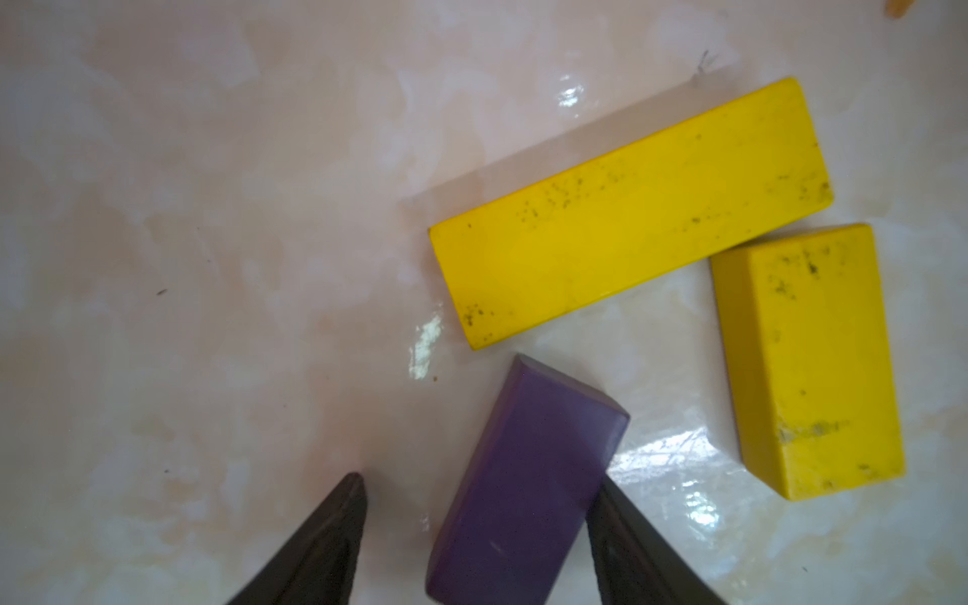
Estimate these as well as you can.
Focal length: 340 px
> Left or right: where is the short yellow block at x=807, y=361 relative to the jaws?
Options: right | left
right
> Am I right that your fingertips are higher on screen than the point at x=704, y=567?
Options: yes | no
yes
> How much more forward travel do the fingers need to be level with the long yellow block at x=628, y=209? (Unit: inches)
0.6 inches
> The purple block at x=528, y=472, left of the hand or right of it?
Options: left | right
right
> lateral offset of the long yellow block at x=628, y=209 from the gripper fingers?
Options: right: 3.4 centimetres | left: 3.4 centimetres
right: 3.4 centimetres
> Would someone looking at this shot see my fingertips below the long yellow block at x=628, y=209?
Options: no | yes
yes
